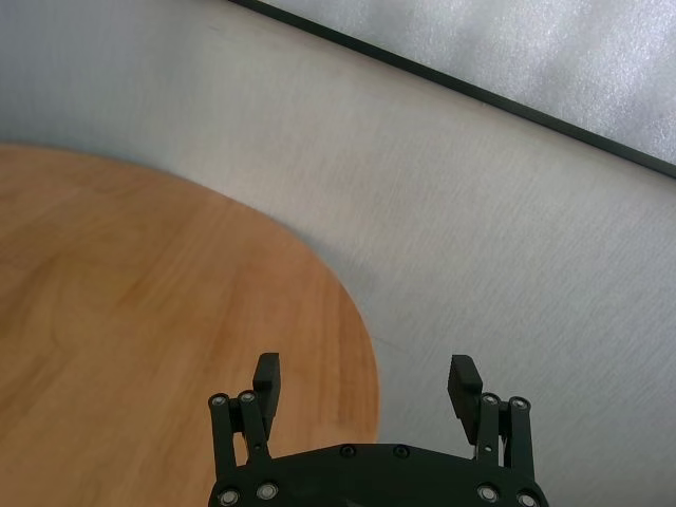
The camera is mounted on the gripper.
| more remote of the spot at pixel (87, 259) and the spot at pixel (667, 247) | the spot at pixel (667, 247) |
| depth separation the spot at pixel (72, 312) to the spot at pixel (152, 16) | 0.20 meters |
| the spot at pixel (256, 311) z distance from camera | 0.40 meters |
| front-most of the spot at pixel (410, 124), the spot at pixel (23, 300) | the spot at pixel (23, 300) |
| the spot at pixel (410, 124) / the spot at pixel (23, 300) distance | 0.42 meters |
